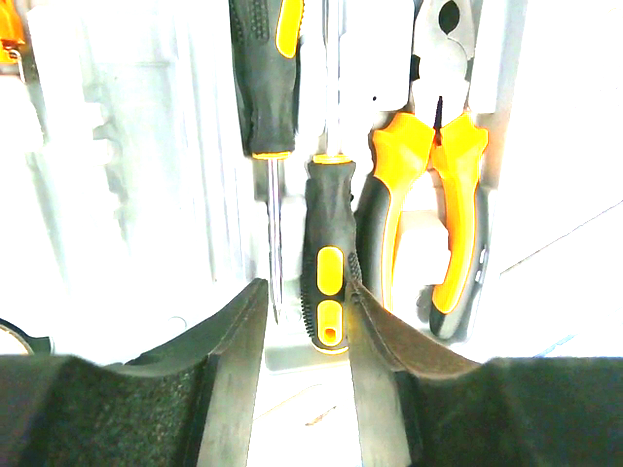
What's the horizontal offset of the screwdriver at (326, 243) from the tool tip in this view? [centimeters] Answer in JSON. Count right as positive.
{"right_cm": 1}
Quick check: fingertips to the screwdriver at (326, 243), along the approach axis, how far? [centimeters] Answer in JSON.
{"value_cm": 1}
